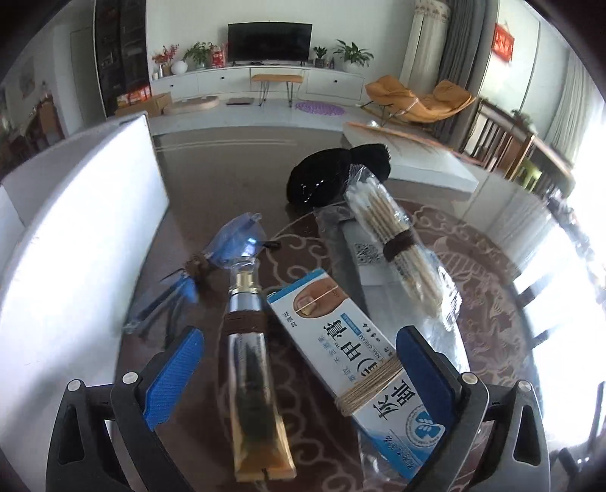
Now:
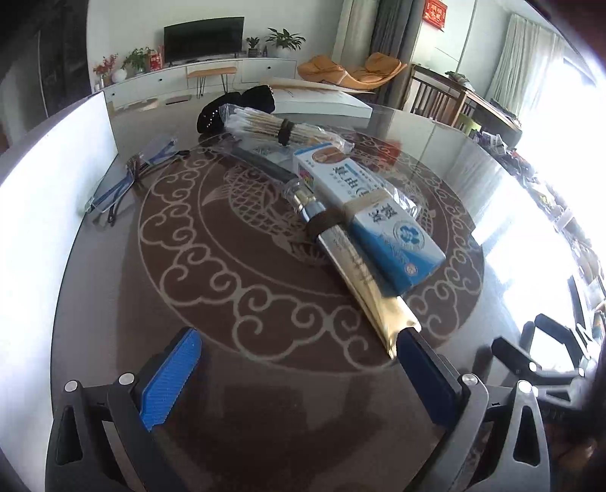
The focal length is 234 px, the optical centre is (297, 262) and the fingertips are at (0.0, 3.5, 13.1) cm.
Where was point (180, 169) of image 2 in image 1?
[269, 281]
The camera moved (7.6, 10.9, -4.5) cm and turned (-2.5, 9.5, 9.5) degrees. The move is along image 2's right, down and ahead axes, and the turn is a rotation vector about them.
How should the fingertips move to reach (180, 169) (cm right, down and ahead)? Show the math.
Same point in image 1: (269, 281)
Lens distortion: too large to triangulate
Estimated depth ≈ 20.7 cm
Right of the camera ≈ -12.1 cm
Down from the camera ≈ -9.7 cm
From the fingertips = (right, down, depth) − fingertips = (-12.1, -9.7, 20.7) − (0.0, 3.5, 13.1) = (-12.1, -13.2, 7.6) cm
Would the fingertips close on that exact spot? no
